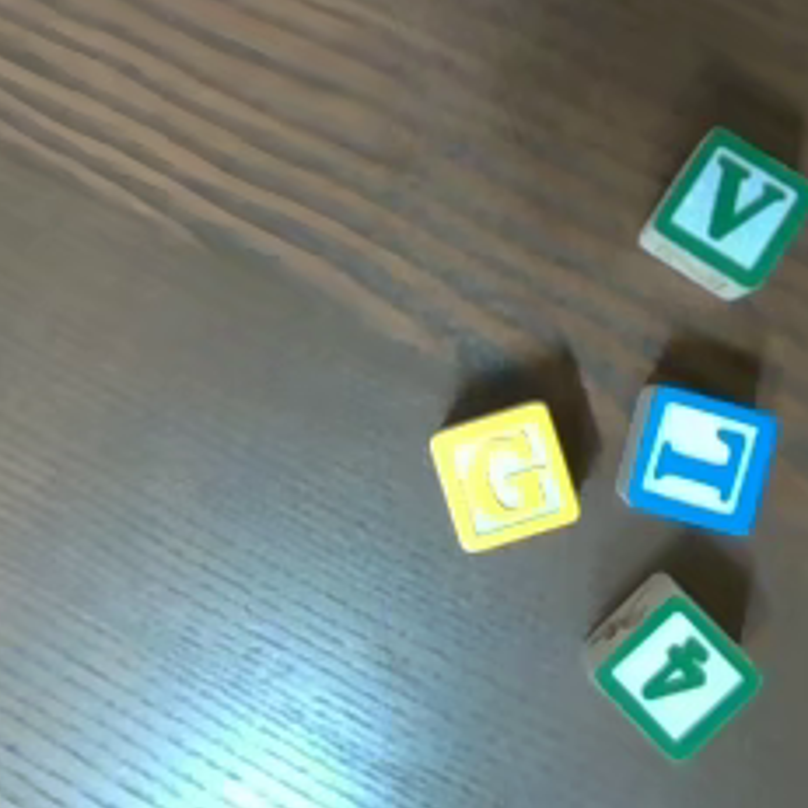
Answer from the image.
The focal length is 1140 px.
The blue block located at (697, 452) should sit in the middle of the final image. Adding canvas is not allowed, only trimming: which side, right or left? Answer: left
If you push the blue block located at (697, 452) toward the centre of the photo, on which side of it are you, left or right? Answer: right
